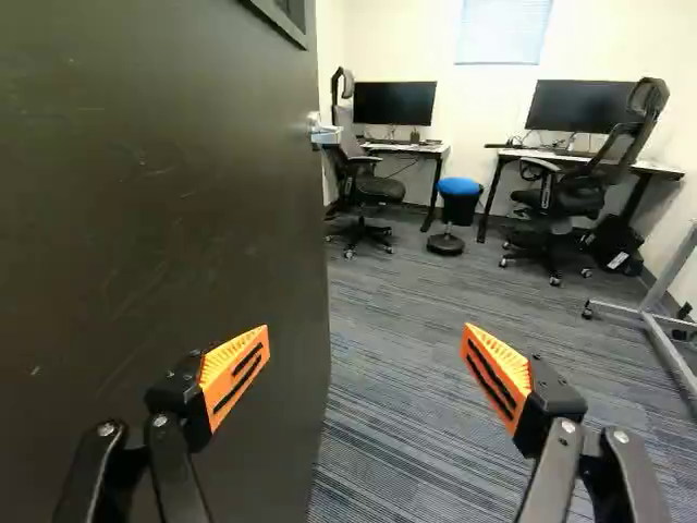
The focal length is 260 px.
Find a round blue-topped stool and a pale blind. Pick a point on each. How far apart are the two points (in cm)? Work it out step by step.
Round blue-topped stool: at (460, 189), depth ≈ 192.2 cm
Pale blind: at (503, 32), depth ≈ 215.2 cm
Offset in the image plane ≈ 150.0 cm
Depth offset = 215.2 − 192.2 = 23.0 cm
Distance = √(offset in the image plane² + depth offset²) = √(150.0² + 23.0²) = 151.8 cm
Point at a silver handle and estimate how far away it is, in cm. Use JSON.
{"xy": [325, 133], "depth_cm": 60.2}
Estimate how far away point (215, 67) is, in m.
0.27
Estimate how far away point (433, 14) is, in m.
2.27
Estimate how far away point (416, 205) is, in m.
3.16
